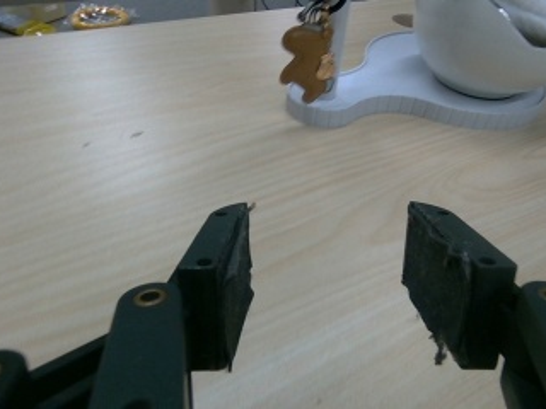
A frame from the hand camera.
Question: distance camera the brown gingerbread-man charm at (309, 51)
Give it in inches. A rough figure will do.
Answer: 10 inches

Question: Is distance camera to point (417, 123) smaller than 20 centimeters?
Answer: no

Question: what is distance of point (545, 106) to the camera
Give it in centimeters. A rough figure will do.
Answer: 32 centimeters

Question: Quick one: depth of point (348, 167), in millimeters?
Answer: 251 millimeters

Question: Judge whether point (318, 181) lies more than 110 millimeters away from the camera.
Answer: yes

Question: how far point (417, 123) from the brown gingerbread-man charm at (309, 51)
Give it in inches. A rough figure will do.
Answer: 4 inches

